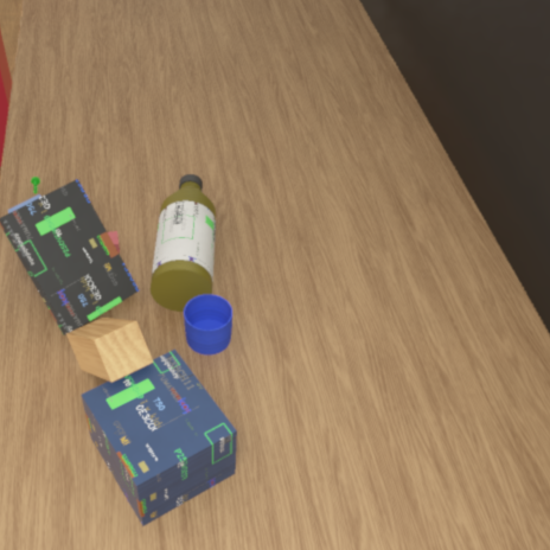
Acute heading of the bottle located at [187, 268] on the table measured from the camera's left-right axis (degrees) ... 89
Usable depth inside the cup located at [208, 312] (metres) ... 0.04
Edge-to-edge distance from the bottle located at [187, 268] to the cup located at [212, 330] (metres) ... 0.01
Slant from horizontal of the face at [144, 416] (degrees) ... 0
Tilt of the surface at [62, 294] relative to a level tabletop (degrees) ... 46
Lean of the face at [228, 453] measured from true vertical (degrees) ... 0
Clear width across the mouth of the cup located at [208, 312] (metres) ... 0.05
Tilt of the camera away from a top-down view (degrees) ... 45
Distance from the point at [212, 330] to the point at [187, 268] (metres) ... 0.07
